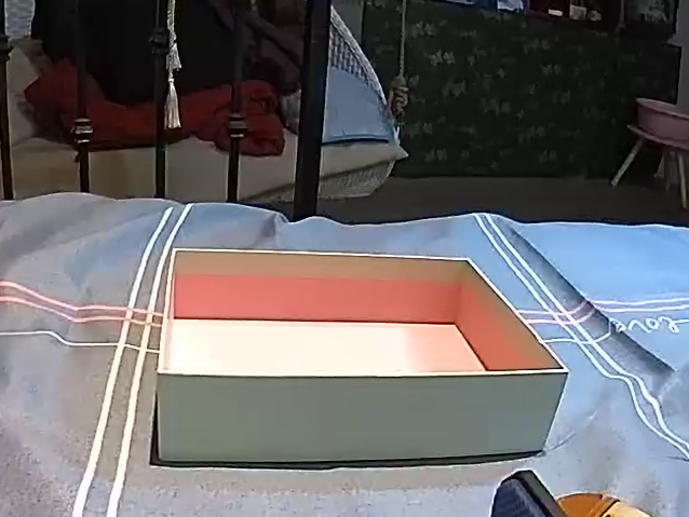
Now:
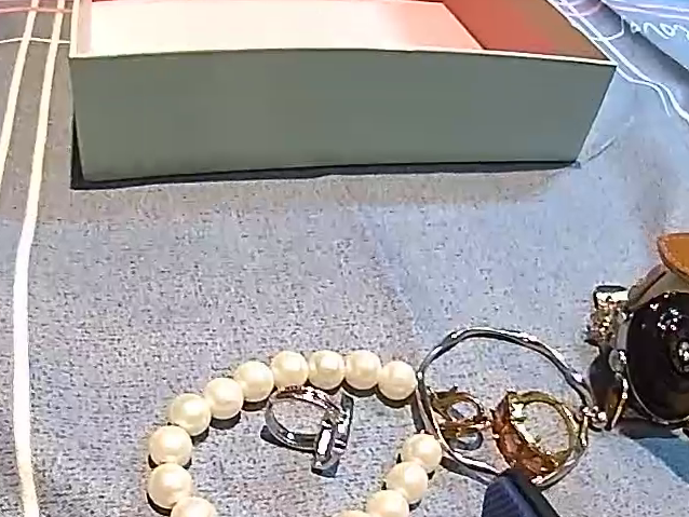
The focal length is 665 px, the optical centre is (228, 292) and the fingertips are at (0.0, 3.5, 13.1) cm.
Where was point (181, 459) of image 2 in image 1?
out of view
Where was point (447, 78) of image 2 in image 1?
[437, 395]
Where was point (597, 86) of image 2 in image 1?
[555, 392]
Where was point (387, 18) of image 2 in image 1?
[406, 343]
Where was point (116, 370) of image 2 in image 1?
out of view
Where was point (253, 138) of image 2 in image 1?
[287, 440]
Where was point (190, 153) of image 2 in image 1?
[238, 448]
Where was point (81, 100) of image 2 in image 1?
[162, 402]
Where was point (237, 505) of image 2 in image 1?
out of view
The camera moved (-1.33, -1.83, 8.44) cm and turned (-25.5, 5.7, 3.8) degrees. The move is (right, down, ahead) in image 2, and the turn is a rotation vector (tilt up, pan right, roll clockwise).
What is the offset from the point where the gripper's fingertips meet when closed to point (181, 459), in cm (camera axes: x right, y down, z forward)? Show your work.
Match in image 1: out of view, so can't triangulate
Depth by eye ~ 14.4 cm
Right of the camera = (x - centre x) * depth / focal length = (181 - 228) * 14.4 / 665 = -1.0 cm
Down from the camera = (y - centre y) * depth / focal length = (459 - 292) * 14.4 / 665 = 3.6 cm
Offset = (right, down, depth) - fingertips = (-1.0, 3.6, 14.4) - (0.0, 3.5, 13.1) = (-1.0, 0.1, 1.3) cm
Would closing now pinch that exact spot? maybe
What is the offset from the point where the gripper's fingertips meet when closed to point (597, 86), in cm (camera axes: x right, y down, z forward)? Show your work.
Match in image 1: (555, 392)
Lens distortion: too large to triangulate
Depth by eye ~ 21.6 cm
Right of the camera ~ 14.1 cm
Down from the camera ~ -7.8 cm
Offset = (right, down, depth) - fingertips = (14.1, -7.8, 21.6) - (0.0, 3.5, 13.1) = (14.1, -11.3, 8.5) cm
Would closing now pinch that exact spot? no
